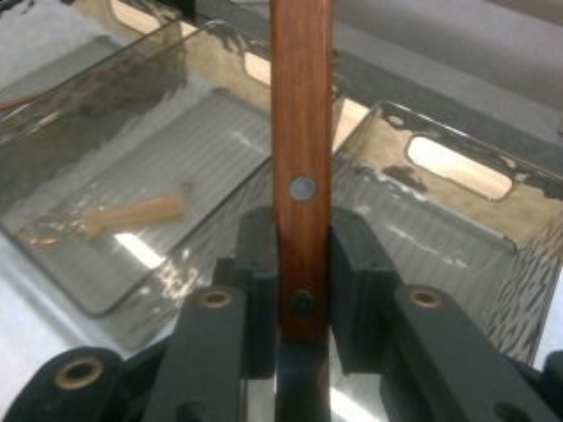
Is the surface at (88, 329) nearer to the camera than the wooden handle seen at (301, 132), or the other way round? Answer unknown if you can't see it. the wooden handle seen at (301, 132)
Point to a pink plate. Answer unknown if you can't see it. unknown
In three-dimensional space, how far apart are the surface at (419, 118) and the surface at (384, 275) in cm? ~26.4 cm
